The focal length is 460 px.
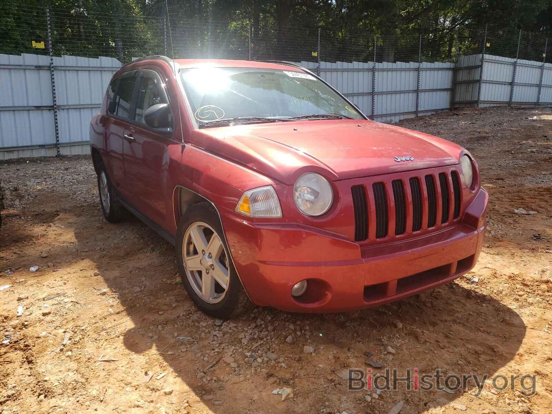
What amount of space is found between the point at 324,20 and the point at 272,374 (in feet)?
72.2

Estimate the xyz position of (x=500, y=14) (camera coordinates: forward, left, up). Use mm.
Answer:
(24219, -11960, 10253)

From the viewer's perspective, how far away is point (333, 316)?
124 inches

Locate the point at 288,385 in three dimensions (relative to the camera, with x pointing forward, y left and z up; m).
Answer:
(2.50, -0.07, -0.98)

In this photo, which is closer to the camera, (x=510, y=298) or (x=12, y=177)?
(x=510, y=298)

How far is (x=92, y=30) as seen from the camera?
1304 cm

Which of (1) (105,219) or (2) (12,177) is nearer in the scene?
(1) (105,219)

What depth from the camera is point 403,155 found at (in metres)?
2.88

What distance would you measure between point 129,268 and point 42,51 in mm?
14353

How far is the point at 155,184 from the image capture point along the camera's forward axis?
3.69 m

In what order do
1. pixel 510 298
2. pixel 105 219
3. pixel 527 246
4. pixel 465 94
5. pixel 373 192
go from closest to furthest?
pixel 373 192, pixel 510 298, pixel 527 246, pixel 105 219, pixel 465 94

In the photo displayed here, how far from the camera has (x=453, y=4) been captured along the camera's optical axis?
21312 millimetres

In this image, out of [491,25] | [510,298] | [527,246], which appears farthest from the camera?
[491,25]

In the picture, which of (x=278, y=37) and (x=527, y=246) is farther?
(x=278, y=37)

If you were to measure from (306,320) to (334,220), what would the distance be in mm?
915

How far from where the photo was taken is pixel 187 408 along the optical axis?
7.72ft

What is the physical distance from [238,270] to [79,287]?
5.89 feet

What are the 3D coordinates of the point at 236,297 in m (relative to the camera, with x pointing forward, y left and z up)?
(2.90, 0.25, -0.57)

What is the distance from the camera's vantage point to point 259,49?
14633 mm

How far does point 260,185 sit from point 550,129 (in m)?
12.7

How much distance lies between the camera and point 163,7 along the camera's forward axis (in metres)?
15.2

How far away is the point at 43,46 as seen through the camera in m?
10.6

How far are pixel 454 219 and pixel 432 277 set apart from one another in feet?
1.41
